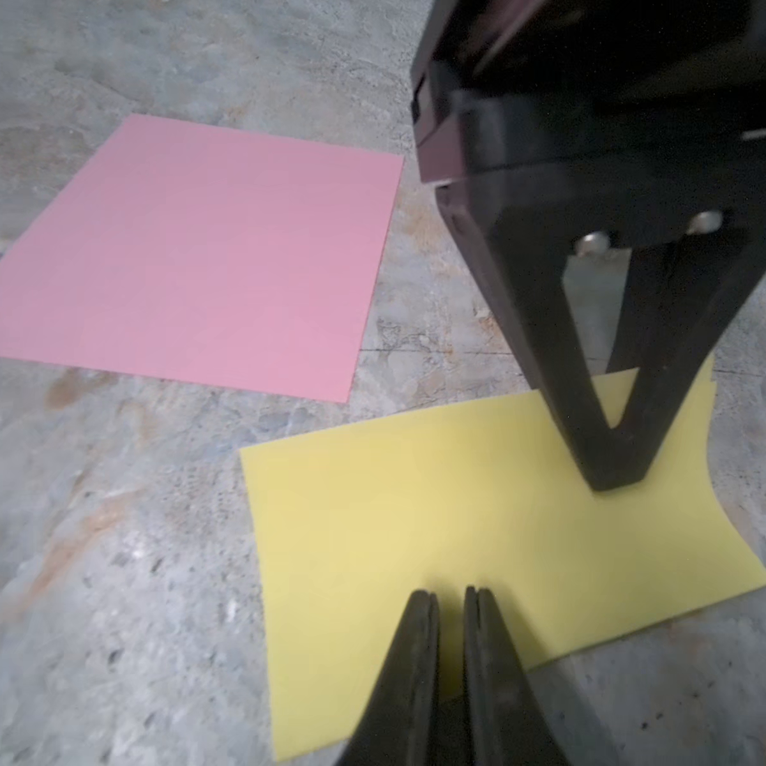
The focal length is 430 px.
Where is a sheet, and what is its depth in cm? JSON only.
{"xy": [415, 518], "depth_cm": 10.7}
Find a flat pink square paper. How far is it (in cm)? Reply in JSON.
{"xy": [191, 252], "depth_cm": 15.2}
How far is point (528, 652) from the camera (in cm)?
9.6
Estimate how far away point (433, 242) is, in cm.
16.1
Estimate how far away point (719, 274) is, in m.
0.08
